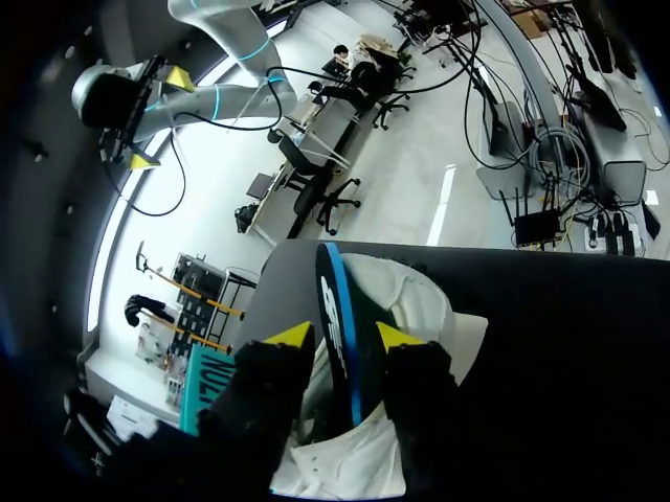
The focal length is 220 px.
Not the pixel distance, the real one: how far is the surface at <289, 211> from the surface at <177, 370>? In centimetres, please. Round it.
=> Roughly 322 cm.
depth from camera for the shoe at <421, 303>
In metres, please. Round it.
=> Roughly 0.11 m.
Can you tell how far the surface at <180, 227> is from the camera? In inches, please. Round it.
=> Roughly 97 in.
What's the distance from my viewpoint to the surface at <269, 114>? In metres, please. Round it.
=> Roughly 0.49 m.
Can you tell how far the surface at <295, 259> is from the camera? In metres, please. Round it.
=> Roughly 0.55 m.
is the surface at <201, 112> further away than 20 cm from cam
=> Yes.
